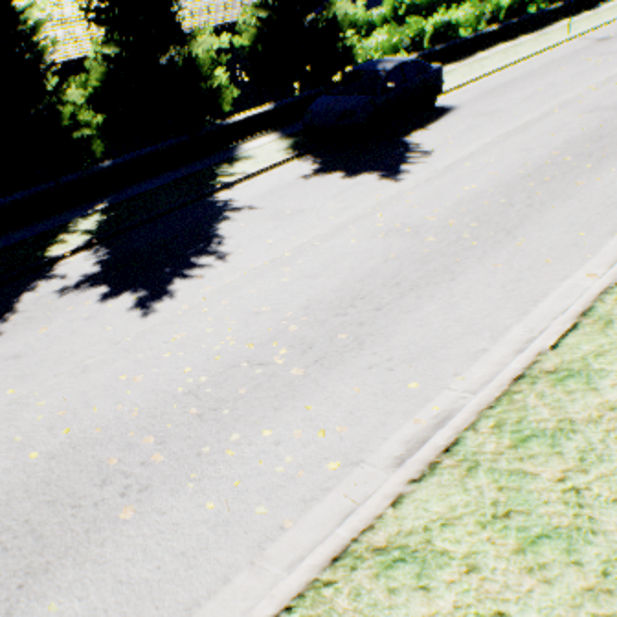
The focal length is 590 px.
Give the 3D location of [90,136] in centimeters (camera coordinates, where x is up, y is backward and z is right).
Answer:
(467, -1533, -599)

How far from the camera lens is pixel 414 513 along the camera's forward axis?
4551mm

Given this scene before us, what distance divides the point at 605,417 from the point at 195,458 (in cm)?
350

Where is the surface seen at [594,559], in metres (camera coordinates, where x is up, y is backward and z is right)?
(-1.62, -4.12, 1.77)

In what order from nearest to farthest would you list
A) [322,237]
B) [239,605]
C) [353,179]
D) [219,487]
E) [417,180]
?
[239,605] < [219,487] < [322,237] < [417,180] < [353,179]

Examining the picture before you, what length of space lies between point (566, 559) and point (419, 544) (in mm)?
891

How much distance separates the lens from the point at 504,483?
476 cm

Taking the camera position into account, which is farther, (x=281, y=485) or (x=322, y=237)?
(x=322, y=237)

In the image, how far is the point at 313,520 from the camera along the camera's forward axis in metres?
4.70

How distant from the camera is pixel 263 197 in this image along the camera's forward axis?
13.1 m

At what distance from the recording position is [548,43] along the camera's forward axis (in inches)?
1045

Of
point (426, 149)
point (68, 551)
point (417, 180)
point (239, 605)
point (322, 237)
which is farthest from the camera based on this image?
point (426, 149)

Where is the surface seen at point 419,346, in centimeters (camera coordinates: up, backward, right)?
(-43, -687, 116)

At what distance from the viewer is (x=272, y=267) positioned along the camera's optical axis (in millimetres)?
9442

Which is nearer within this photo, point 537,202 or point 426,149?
point 537,202

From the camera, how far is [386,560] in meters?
4.18

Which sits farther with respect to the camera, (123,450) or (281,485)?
(123,450)

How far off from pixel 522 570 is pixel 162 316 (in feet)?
18.8

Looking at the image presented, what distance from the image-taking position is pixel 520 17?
30.9 metres

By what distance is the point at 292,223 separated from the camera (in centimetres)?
1123

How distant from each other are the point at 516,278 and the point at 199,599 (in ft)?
18.9

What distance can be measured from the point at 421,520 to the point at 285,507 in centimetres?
106

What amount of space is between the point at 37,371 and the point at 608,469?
20.6 feet
